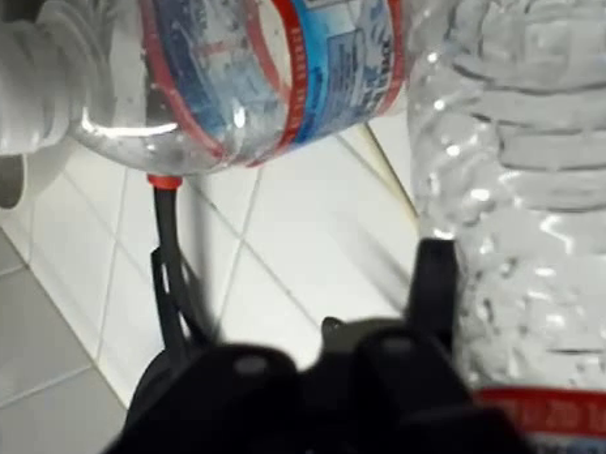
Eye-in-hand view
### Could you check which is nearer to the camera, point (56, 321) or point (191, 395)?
Point (191, 395).

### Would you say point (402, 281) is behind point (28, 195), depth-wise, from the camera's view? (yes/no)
No.

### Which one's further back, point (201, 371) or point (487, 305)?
Point (487, 305).

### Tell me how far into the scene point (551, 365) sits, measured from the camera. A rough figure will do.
Roughly 15 centimetres.

